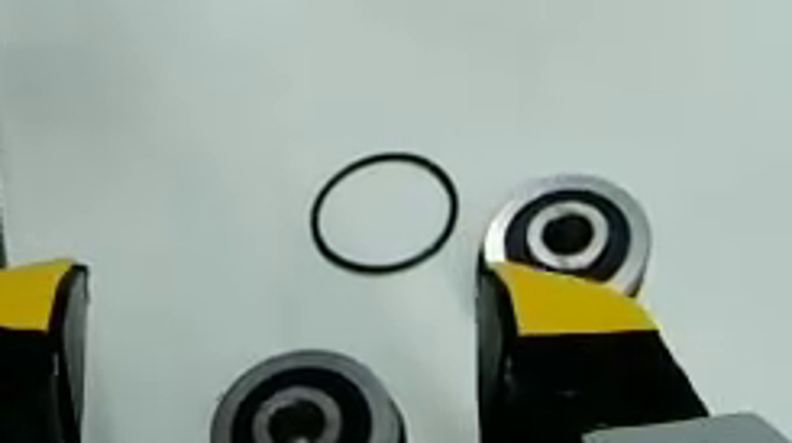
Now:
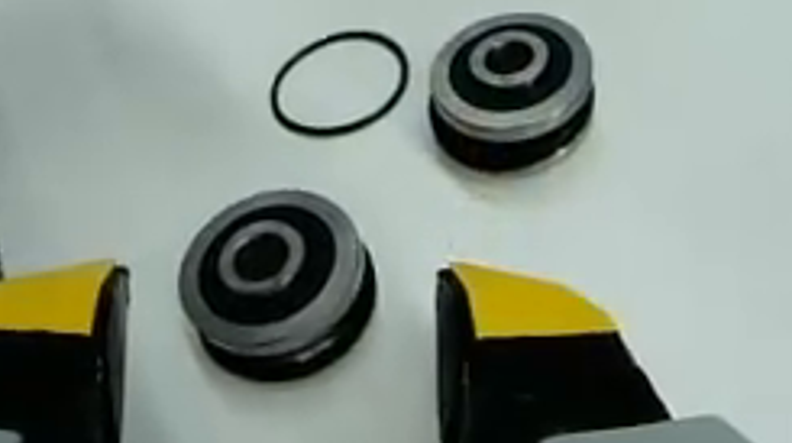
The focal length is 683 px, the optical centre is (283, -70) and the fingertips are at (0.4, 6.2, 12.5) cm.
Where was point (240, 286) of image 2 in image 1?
out of view
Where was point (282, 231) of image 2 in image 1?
[318, 399]
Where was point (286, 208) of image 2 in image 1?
[320, 371]
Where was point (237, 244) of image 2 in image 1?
[272, 407]
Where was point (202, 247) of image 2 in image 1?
[235, 400]
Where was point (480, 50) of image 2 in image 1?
[537, 222]
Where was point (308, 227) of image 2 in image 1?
[344, 395]
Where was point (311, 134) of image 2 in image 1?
[350, 268]
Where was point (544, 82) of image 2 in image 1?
[598, 262]
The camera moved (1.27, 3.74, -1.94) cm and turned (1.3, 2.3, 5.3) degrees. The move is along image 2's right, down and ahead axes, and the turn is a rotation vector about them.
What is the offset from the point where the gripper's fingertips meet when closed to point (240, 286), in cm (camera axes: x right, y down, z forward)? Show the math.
Same point in image 1: out of view, so can't triangulate
Depth ≈ 13.1 cm
Right of the camera ≈ -0.9 cm
Down from the camera ≈ 7.5 cm
Offset = (right, down, depth) − fingertips = (-0.9, 7.5, 13.1) − (0.4, 6.2, 12.5) = (-1.3, 1.3, 0.6) cm
Is that point where the fingertips would close? maybe
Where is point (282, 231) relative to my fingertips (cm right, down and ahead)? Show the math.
Same point in image 1: (318, 399)
Lens distortion: too large to triangulate
Depth ≈ 14.1 cm
Right of the camera ≈ 0.0 cm
Down from the camera ≈ 6.6 cm
Offset = (right, down, depth) − fingertips = (0.0, 6.6, 14.1) − (0.4, 6.2, 12.5) = (-0.4, 0.4, 1.6) cm
Is that point where the fingertips would close? no
